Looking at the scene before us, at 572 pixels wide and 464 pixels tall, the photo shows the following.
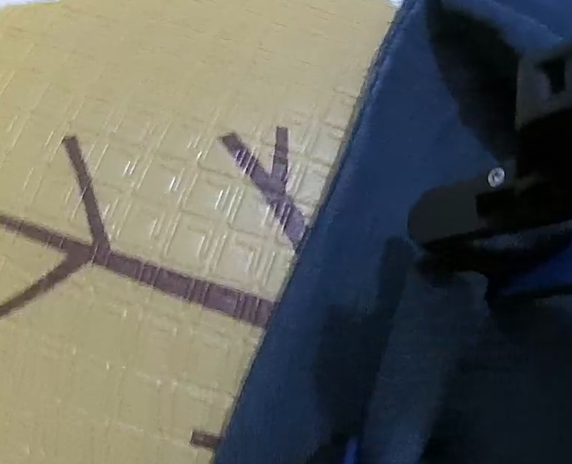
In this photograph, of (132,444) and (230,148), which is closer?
(132,444)

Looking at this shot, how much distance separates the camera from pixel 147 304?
0.168 m

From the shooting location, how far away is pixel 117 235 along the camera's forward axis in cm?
17.5

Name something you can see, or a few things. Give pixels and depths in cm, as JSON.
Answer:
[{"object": "play mat", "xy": [83, 120], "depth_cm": 19.1}]

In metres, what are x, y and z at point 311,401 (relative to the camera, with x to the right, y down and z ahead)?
(0.006, 0.043, 0.139)

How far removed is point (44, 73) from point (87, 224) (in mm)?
69

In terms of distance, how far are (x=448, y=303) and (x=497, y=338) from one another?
0.018m

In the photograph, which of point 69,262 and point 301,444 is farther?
point 69,262

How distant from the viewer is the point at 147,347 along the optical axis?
0.163 metres

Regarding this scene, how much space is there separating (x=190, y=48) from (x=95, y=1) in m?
0.052

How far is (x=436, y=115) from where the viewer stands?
209 mm

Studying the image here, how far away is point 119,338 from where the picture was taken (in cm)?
16.2

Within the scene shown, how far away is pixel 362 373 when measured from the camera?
0.473 feet

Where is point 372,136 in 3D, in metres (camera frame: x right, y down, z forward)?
(0.030, -0.034, 0.197)

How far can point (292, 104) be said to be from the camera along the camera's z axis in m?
0.211

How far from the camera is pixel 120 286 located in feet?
0.555

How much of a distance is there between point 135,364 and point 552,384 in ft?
0.405

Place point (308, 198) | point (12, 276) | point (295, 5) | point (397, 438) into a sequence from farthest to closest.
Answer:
point (295, 5) > point (308, 198) > point (12, 276) > point (397, 438)
